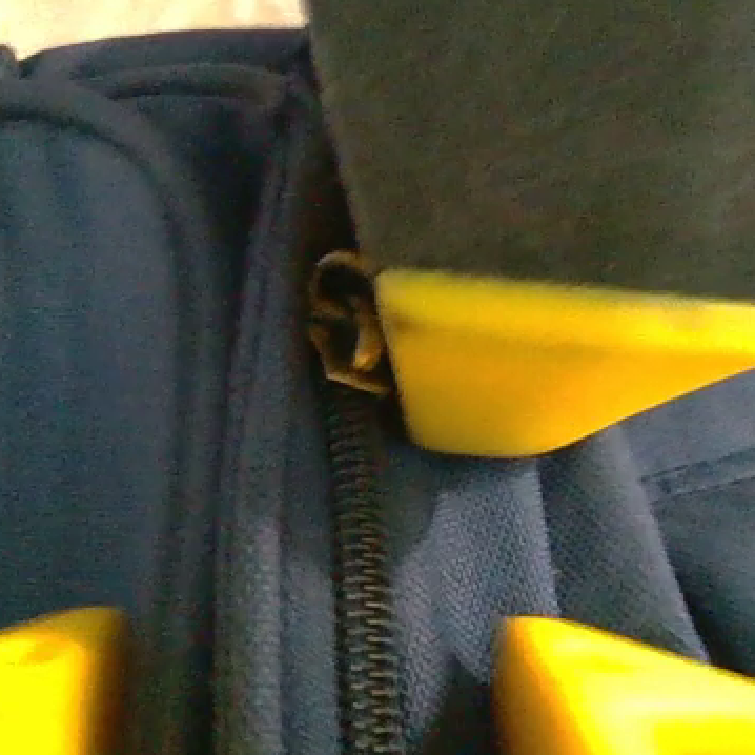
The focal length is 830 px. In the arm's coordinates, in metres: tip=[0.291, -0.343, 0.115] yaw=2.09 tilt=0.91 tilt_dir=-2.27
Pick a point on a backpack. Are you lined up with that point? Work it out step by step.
Backpack: at (49, 392)
Where the gripper would land if lowered vertically: (315, 658)
Gap right in the picture: about -0.041 m
Gap up in the picture: about 0.036 m
Picture right, in the arm's axes = (cos(yaw), sin(yaw)) = (cos(2.09), sin(2.09)) = (-0.496, 0.868)
Picture up, in the arm's axes = (-sin(yaw), cos(yaw)) = (-0.868, -0.496)
Move = gap right * picture right + gap up * picture up = -0.041 * (-0.496, 0.868) + 0.036 * (-0.868, -0.496) = (-0.011, -0.053) m
Goal = tip + move = (0.291, -0.343) + (-0.011, -0.053) = (0.280, -0.396) m
Length of the move = sqrt((-0.011)^2 + (-0.053)^2) = 0.054 m
Lined up (within 0.02 m)? 0.054 >= 0.02, so no
